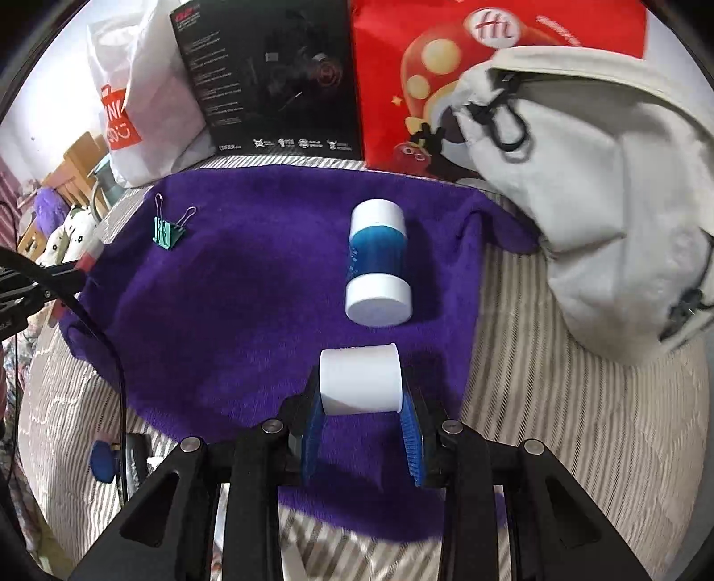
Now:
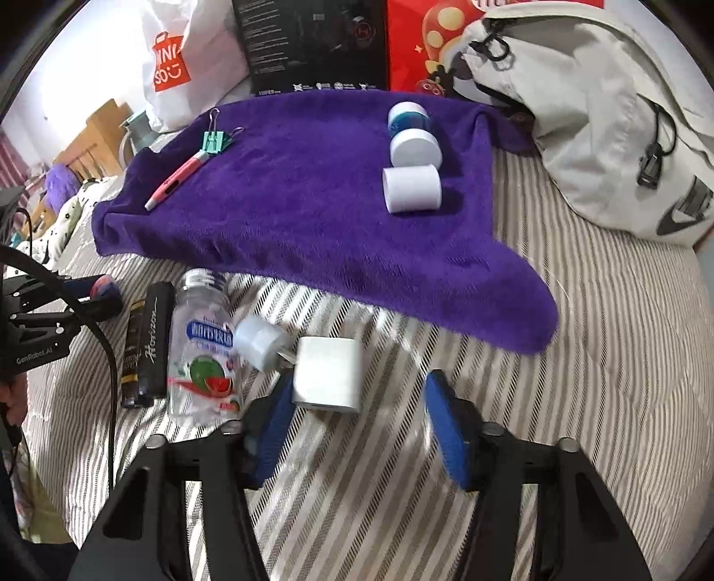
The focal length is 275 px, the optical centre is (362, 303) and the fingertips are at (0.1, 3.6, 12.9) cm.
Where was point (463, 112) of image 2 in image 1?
[451, 206]
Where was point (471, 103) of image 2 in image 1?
[462, 188]
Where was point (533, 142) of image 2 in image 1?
[539, 245]
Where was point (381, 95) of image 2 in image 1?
[347, 176]
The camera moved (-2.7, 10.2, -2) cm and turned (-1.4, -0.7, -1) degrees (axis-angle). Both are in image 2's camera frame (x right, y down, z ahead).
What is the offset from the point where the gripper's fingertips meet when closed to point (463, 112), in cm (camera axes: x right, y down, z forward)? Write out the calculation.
In image 1: (451, 206)
Lens distortion: too large to triangulate
Depth by eye ≈ 19.1 cm
Right of the camera ≈ 9.1 cm
Down from the camera ≈ -17.1 cm
Offset = (right, down, depth) - fingertips = (9.1, -17.1, 19.1) - (0.1, 3.6, 12.9) = (9.0, -20.7, 6.2) cm
Between the fingers? no
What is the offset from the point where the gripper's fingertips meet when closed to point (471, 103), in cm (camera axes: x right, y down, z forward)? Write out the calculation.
In image 1: (462, 188)
Lens distortion: too large to triangulate
Depth by eye ≈ 18.5 cm
Right of the camera ≈ 9.8 cm
Down from the camera ≈ -18.0 cm
Offset = (right, down, depth) - fingertips = (9.8, -18.0, 18.5) - (0.1, 3.6, 12.9) = (9.7, -21.6, 5.6) cm
Between the fingers? no
